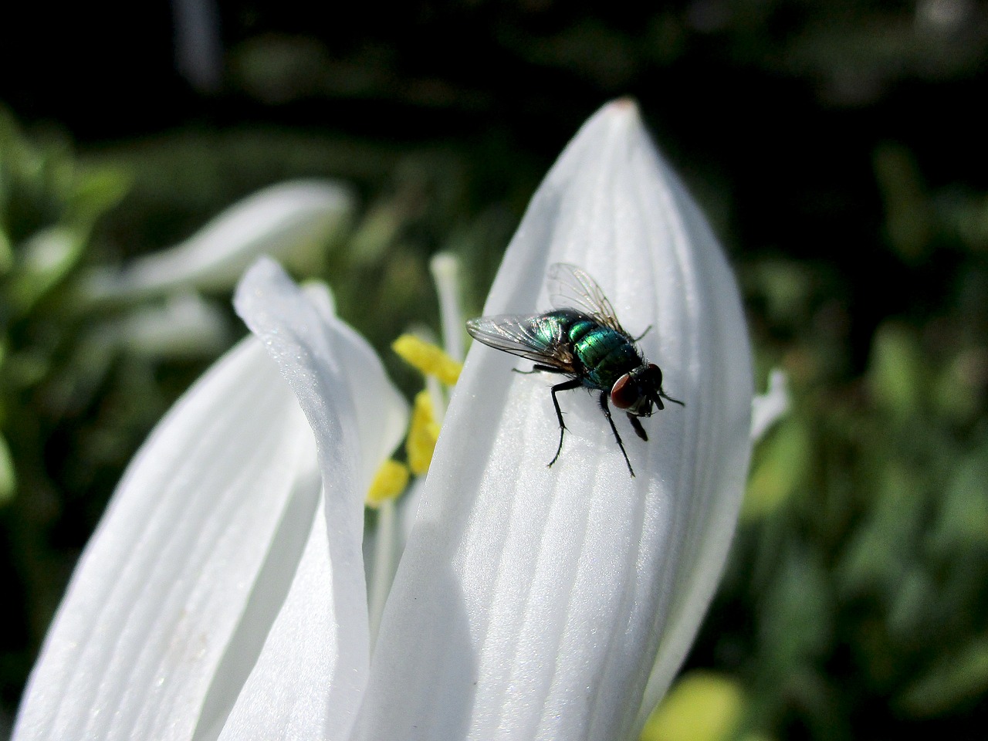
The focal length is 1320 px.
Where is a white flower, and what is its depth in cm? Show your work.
Pixel: (235, 243)
Edge pixels: (85, 299), (352, 197)
Apparent span = sqrt((352 - 85)^2 + (299 - 197)^2) = 286 px
True span: about 2.7 cm
Distance = focal length * true span / apparent span = 1320 * 2.7 / 286 = 12.5 cm
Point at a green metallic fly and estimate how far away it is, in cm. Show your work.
Pixel: (581, 350)
Edge pixels: (482, 316), (684, 405)
Apparent span = sqrt((684 - 482)^2 + (405 - 316)^2) = 221 px
True span: about 1.1 cm
Distance = focal length * true span / apparent span = 1320 * 1.1 / 221 = 6.6 cm
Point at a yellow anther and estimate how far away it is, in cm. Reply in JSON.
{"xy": [422, 434], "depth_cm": 7.1}
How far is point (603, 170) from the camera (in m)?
0.06
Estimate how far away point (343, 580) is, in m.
0.05
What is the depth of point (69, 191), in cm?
10.5
